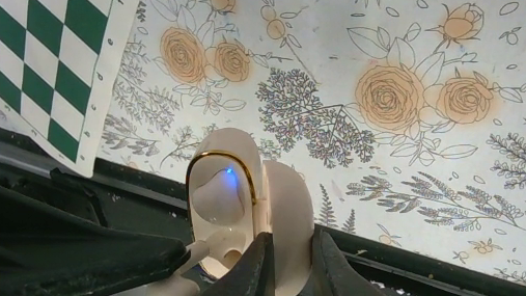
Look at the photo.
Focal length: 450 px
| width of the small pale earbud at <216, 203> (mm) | 16 |
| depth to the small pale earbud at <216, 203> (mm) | 144 |
